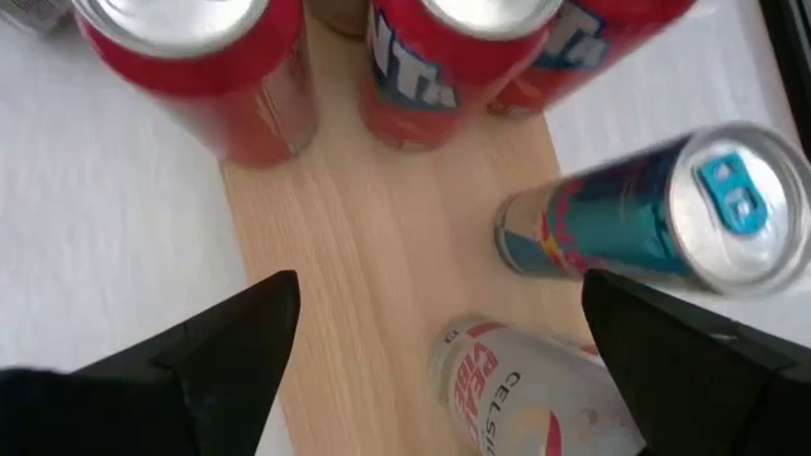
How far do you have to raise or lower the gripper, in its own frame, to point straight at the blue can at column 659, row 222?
Up: 0.6 inches
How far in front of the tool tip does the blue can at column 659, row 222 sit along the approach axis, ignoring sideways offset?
0.7 inches
